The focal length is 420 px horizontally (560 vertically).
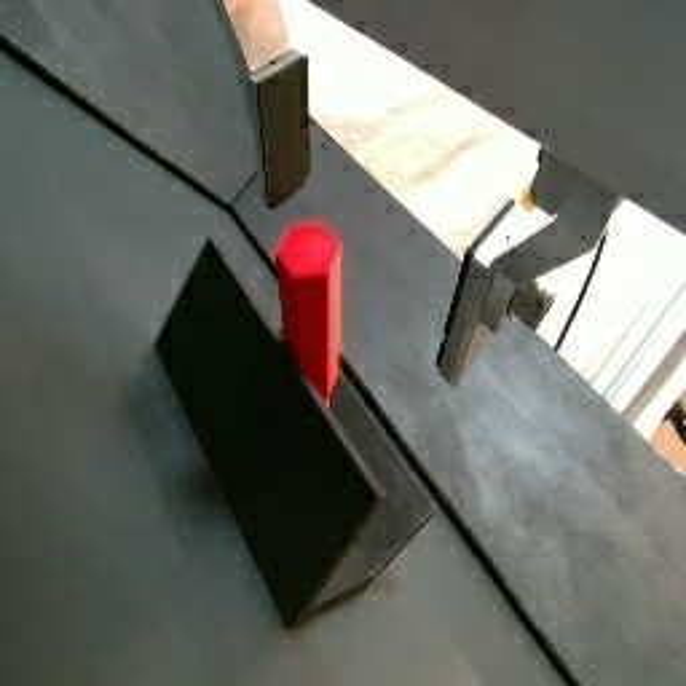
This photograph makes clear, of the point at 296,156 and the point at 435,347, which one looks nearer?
the point at 296,156

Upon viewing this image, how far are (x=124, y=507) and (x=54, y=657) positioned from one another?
4.1cm

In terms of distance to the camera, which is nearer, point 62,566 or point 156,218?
point 62,566

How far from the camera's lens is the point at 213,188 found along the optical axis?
50.5 centimetres

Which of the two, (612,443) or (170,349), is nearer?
(170,349)

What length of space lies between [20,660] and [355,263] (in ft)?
1.42

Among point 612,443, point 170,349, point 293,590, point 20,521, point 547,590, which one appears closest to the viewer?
point 20,521

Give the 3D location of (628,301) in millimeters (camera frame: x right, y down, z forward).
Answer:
(340, -39, 482)

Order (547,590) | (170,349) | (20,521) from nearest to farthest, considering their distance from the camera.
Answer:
1. (20,521)
2. (170,349)
3. (547,590)

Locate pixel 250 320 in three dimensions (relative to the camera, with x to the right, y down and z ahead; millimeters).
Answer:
(-34, -8, 171)

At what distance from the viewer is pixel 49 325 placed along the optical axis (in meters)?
0.16

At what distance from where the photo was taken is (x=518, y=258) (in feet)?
0.32

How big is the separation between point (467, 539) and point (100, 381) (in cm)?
28.9

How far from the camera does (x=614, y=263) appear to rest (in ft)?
1.63

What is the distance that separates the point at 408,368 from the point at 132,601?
33.4 cm

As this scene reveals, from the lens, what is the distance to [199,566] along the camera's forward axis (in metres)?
0.13

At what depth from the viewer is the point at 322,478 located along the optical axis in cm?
14.4

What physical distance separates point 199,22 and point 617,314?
0.55 meters

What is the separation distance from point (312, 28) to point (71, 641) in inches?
33.02

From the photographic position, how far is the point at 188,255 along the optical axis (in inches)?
12.73

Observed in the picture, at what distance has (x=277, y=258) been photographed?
144 mm

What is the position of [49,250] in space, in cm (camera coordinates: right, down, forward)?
(-13.2, -3.3, 19.2)

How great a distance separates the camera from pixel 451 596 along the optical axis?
25.3 centimetres
